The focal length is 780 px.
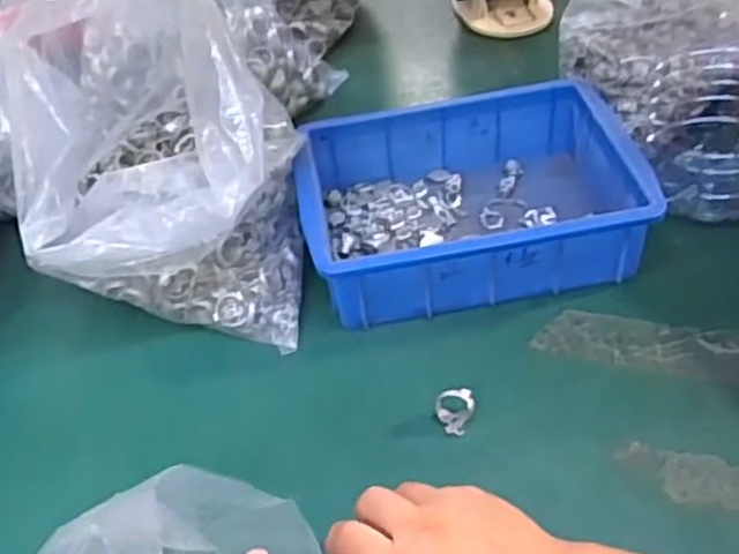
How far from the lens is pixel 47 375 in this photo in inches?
22.23

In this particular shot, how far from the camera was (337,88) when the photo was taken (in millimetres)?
792

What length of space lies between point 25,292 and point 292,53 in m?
0.32

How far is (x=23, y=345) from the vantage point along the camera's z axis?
586mm

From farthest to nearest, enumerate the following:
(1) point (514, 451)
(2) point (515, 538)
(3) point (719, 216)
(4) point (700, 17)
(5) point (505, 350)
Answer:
(4) point (700, 17), (3) point (719, 216), (5) point (505, 350), (1) point (514, 451), (2) point (515, 538)

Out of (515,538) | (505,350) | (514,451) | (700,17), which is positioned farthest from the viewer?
(700,17)

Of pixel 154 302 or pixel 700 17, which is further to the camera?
pixel 700 17

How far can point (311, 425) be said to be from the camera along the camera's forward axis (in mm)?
505

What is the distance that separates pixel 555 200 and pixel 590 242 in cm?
10.5

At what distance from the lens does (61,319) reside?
602 millimetres

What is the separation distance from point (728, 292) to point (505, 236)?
0.17 metres

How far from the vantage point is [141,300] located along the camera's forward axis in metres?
0.56

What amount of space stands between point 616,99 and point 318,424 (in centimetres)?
35.8

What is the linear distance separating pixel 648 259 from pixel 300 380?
26.8 cm

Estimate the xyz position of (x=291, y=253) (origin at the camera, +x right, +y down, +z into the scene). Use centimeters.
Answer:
(-5.9, -1.8, 58.7)

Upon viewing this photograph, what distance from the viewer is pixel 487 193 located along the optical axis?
2.103 ft

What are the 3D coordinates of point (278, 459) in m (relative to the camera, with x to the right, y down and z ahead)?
(-0.057, 0.116, 0.492)

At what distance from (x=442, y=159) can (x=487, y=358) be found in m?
0.20

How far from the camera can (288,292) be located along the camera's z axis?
573 mm

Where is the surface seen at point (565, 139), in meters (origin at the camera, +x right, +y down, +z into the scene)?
(0.164, -0.116, 0.650)

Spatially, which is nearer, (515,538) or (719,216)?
(515,538)

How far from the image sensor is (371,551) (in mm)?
376

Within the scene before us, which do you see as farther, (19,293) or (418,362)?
(19,293)
